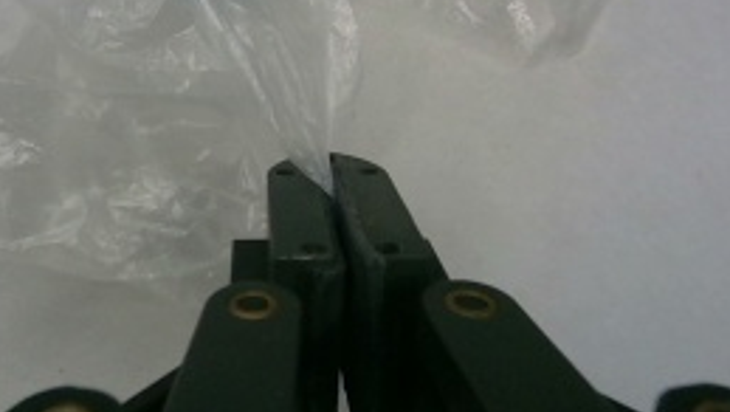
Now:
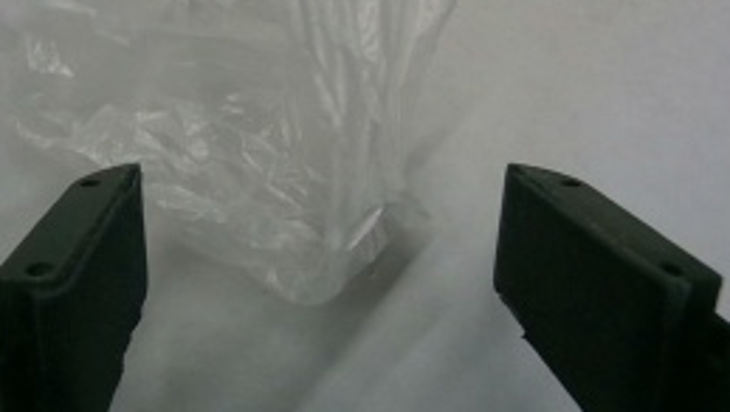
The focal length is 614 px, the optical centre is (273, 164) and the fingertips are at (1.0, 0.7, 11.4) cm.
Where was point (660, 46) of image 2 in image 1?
[559, 164]
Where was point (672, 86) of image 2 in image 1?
[574, 209]
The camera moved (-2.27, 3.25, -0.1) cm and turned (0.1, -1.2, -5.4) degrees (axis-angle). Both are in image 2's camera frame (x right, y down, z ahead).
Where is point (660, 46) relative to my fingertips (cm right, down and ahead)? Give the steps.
Match in image 1: (559, 164)
Lens distortion: small
With the camera's turn undone = (559, 164) rotated by (-0.1, 1.2, 5.4) degrees = (573, 193)
Disparity in y = 193 - 46 = 147 px
Pixels from centre = 193 - 164 = 29 px
Depth = (focal length * move down - pixels from centre * move ahead) / disparity = (614 * 3.25 - 29 * (-0.1)) / 147 = (1995.5 - (-2.9)) / 147 = 1998.4 / 147 = 13.6 cm
Right of the camera = (x - centre x) * depth / focal length = (660 - 273) * 13.6 / 614 = 8.6 cm
Down from the camera = (y - centre y) * depth / focal length = (46 - 164) * 13.6 / 614 = -2.6 cm
From the fingertips = (right, down, depth) - fingertips = (8.6, -2.6, 13.6) - (1.0, 0.7, 11.4) = (7.6, -3.3, 2.2) cm
Between the fingers? no
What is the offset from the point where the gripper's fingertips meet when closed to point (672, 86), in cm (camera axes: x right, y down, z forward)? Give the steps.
Match in image 1: (574, 209)
Lens distortion: small
With the camera's turn undone = (574, 209) rotated by (-0.1, 1.2, 5.4) degrees = (584, 240)
Disparity in y = 240 - 86 = 154 px
Pixels from centre = 240 - 164 = 76 px
Depth = (focal length * move down - pixels from centre * move ahead) / disparity = (614 * 3.25 - 76 * (-0.1)) / 154 = (1995.5 - (-7.6)) / 154 = 2003.1 / 154 = 13.0 cm
Right of the camera = (x - centre x) * depth / focal length = (672 - 273) * 13.0 / 614 = 8.4 cm
Down from the camera = (y - centre y) * depth / focal length = (86 - 164) * 13.0 / 614 = -1.7 cm
From the fingertips = (right, down, depth) - fingertips = (8.4, -1.7, 13.0) - (1.0, 0.7, 11.4) = (7.4, -2.4, 1.6) cm
Between the fingers? no
